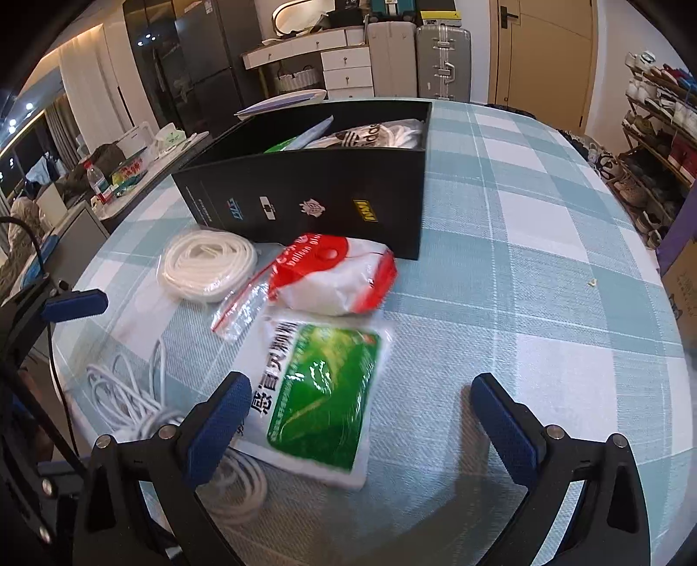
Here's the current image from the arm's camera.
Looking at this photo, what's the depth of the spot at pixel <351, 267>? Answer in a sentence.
The spot at pixel <351, 267> appears at a camera distance of 13.1 cm.

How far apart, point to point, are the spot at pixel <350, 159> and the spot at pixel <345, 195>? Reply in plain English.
Straight-line distance, the spot at pixel <350, 159> to the spot at pixel <345, 195>: 2.3 cm.

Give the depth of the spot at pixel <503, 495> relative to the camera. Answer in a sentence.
The camera sees the spot at pixel <503, 495> at a depth of 8.4 cm.

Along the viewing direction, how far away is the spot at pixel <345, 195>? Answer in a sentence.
From where the picture was taken, the spot at pixel <345, 195> is about 13.8 cm away.

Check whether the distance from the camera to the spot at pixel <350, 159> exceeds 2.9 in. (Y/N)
Y

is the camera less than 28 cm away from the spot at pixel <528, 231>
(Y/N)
Y

